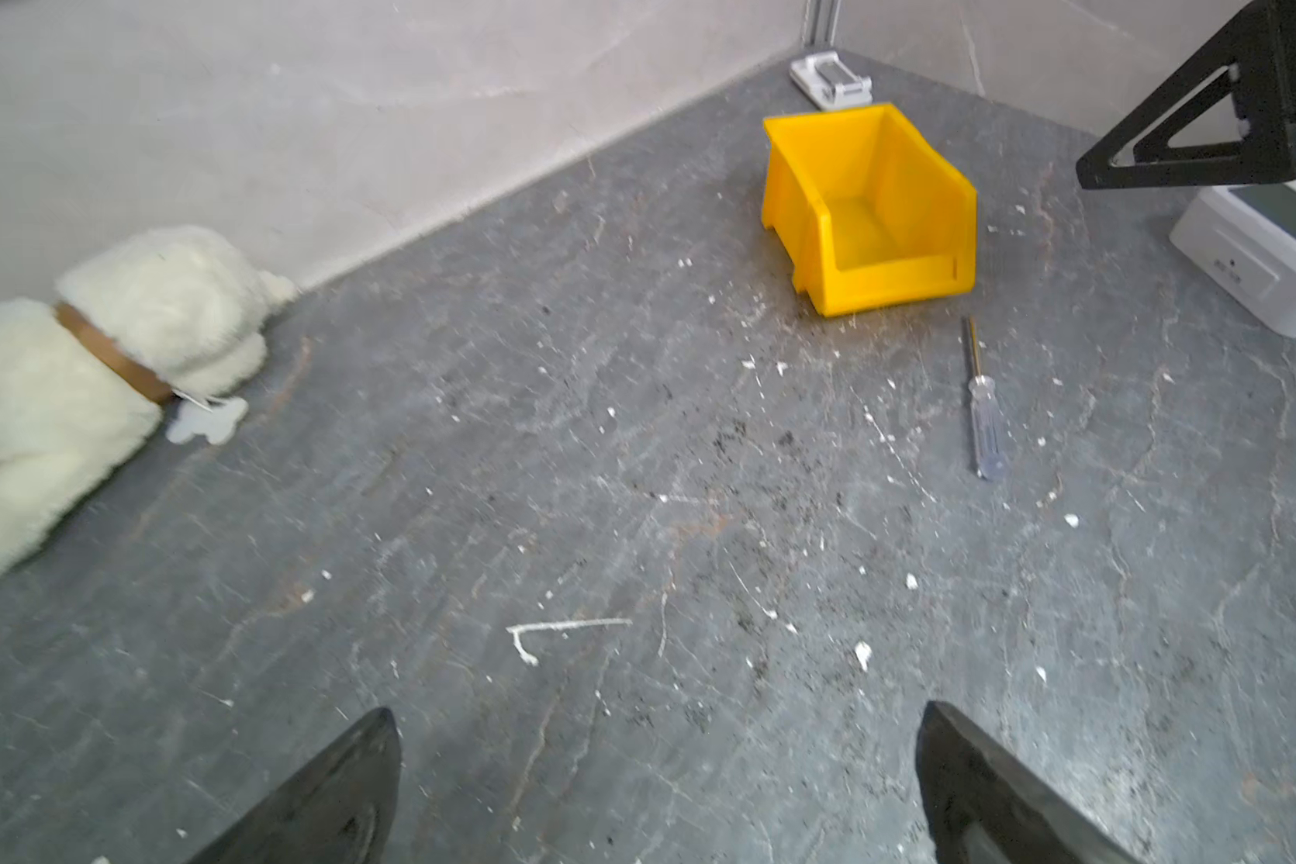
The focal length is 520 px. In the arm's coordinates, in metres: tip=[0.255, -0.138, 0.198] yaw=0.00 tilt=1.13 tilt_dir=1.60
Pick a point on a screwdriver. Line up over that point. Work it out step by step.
Screwdriver: pixel (983, 402)
Where the gripper would land: (686, 831)
Offset right in the picture ≈ 0.223 m
Offset up in the picture ≈ 0.238 m
Picture right, in the arm's axes = (cos(yaw), sin(yaw)) = (cos(0.00), sin(0.00)) = (1.000, 0.000)
Picture up, in the arm's axes = (-sin(yaw), cos(yaw)) = (0.000, 1.000)
Move = offset right · picture right + offset up · picture up = 0.223 · (1.000, 0.000) + 0.238 · (0.000, 1.000) = (0.223, 0.238) m
Goal = tip + move = (0.255, -0.138) + (0.223, 0.238) = (0.478, 0.100) m
Length of the move = √(0.223² + 0.238²) = 0.326 m
Already lined up (within 0.02 m)? 0.326 ≥ 0.02, so no
